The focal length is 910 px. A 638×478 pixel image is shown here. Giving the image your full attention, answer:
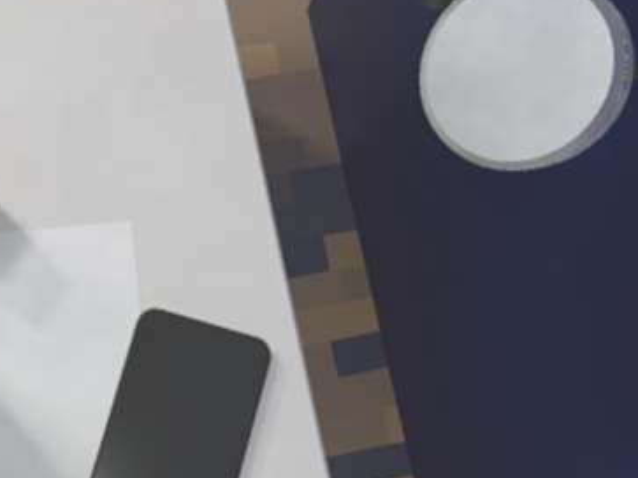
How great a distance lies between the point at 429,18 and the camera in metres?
0.928

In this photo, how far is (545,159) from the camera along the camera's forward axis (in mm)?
415

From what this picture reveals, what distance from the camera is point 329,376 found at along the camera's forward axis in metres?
1.216

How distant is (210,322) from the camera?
47.3 centimetres

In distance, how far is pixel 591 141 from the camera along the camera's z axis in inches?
16.61

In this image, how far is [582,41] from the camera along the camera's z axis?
403mm

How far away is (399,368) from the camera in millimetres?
1188
